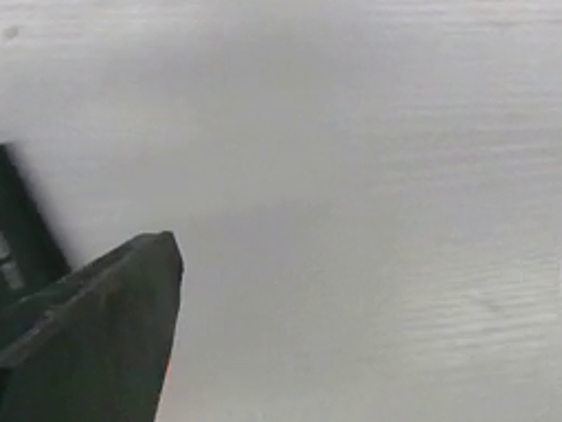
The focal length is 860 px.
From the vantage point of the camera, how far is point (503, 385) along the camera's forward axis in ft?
0.89

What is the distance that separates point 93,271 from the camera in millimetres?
128

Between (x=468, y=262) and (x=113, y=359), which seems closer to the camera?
(x=113, y=359)

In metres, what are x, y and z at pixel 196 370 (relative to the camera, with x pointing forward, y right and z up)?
(0.264, -0.024, -0.047)

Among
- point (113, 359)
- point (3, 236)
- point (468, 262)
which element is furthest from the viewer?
point (468, 262)

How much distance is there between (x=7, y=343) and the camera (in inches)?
3.98

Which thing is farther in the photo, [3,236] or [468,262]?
[468,262]

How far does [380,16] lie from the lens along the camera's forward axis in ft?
0.81

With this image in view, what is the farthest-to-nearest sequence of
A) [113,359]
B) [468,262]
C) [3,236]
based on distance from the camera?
1. [468,262]
2. [3,236]
3. [113,359]

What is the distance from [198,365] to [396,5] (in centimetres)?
12.1

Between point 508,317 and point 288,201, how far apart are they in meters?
0.08

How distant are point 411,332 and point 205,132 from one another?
0.09 meters

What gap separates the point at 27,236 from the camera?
0.795 feet

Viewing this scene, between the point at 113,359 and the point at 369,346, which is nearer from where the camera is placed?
the point at 113,359

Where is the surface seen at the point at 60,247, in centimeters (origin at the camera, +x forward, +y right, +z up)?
(25.3, -6.1, -1.0)

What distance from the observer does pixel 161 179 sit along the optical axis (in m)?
0.25

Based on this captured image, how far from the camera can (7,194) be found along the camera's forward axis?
241mm

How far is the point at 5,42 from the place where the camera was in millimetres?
243

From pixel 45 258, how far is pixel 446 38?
0.425ft

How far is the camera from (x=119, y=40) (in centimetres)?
24.5

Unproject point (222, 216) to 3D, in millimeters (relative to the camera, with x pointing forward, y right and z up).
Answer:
(256, -16, -1)

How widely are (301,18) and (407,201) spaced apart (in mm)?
63

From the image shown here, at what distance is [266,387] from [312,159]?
7.1 centimetres
